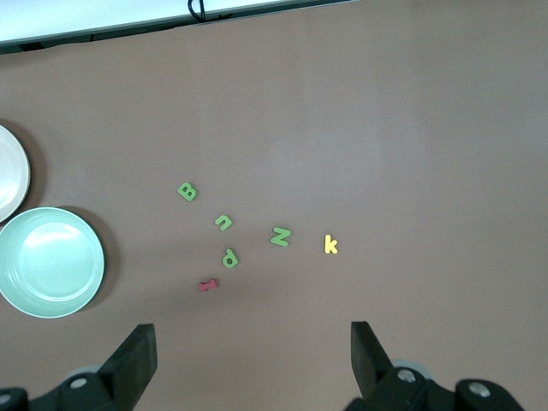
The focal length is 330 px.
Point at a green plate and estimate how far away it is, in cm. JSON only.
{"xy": [52, 257], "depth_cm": 60.3}
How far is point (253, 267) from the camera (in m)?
0.607
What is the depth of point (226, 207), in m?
0.603
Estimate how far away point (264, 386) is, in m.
0.615
